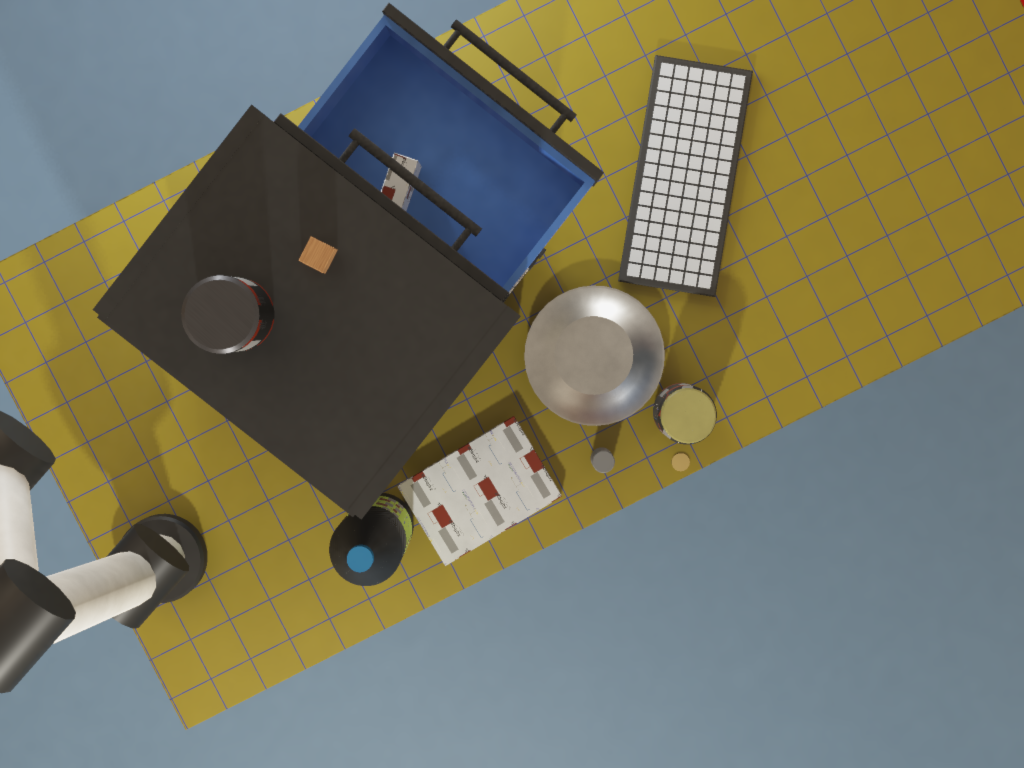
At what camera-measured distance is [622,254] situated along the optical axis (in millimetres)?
2226

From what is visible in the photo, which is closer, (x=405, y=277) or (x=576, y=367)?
(x=405, y=277)

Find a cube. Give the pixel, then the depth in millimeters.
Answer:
[318,255], 1668 millimeters

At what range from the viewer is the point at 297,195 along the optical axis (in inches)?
66.62

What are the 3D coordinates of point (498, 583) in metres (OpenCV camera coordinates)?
(-0.023, 0.346, 2.914)

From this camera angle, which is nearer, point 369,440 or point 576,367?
point 369,440

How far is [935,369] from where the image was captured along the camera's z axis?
114.09 inches

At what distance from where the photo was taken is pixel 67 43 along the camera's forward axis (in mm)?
2876

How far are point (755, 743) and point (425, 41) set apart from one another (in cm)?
158.3

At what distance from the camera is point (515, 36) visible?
7.281 feet

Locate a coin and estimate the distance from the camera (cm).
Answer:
(680,462), 224.1 cm

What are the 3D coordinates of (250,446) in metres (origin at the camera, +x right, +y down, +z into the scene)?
(-0.349, 0.083, 2.242)

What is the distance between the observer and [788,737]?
9.596ft

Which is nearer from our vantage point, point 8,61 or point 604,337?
point 604,337

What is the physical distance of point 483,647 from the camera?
2.918 metres

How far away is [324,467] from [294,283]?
189mm

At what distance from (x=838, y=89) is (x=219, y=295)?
0.999 meters

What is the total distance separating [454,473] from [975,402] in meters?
1.114

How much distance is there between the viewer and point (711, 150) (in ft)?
7.246
